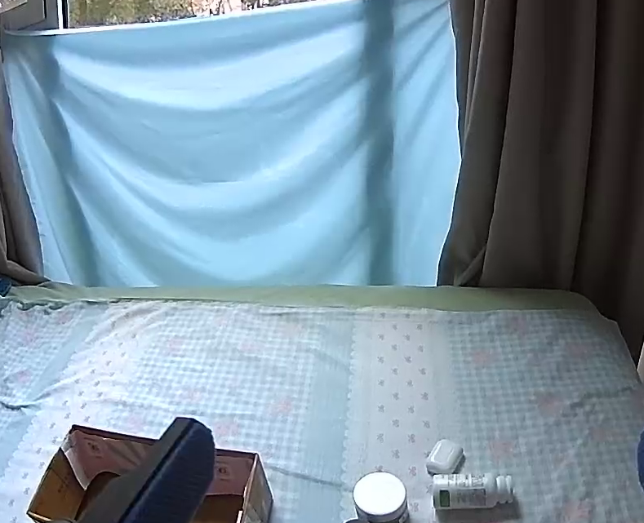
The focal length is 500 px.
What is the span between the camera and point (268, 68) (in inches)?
44.24

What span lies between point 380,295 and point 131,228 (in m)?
0.774

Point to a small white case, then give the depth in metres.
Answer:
(444, 454), 0.666 metres

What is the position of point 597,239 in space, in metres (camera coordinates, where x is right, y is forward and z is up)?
(0.597, 0.976, 0.053)

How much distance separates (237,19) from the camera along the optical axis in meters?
1.082

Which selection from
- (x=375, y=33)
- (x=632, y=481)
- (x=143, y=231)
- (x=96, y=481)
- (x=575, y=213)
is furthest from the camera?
(x=143, y=231)

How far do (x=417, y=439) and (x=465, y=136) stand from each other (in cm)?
56.3

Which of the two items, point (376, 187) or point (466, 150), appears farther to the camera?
point (376, 187)

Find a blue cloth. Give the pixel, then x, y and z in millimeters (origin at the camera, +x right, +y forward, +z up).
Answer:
(236,164), at (-221, 1243, 243)

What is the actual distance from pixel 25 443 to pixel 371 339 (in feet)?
2.293

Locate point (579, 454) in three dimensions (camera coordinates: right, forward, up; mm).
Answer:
(368, 626, -287)

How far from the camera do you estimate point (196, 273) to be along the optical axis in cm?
141.2

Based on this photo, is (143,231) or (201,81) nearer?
(201,81)

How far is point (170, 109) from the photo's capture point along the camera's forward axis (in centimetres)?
120.4

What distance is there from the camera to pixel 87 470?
2.199 feet

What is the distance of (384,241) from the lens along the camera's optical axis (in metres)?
1.287

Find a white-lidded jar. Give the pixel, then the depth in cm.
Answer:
[381, 498], 58.1 cm

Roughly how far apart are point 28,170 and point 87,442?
3.352ft

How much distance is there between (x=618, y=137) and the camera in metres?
0.860

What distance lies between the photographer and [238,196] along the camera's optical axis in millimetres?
1283
